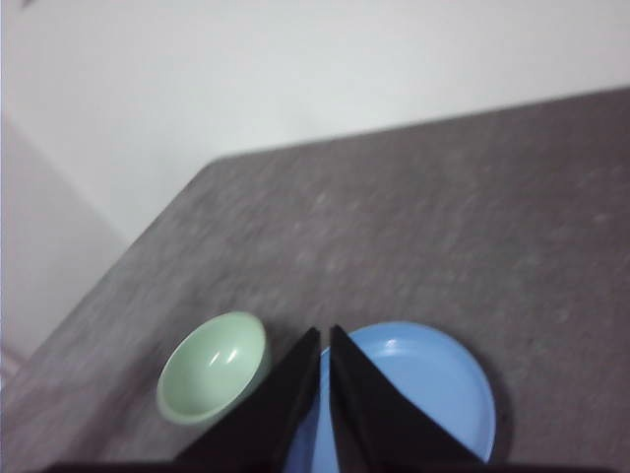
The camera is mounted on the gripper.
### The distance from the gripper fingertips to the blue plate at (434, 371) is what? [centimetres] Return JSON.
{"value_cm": 34.3}

